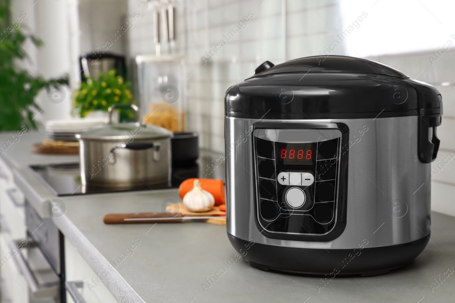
what depth is the multi cooker at

Around 1.09 metres

How far from the camera would you say the stainless steel pot is?

Around 1.69 metres

Who is nearer to the camera, the spot at pixel 199,3 or the carrot located at 206,186?

The carrot located at 206,186

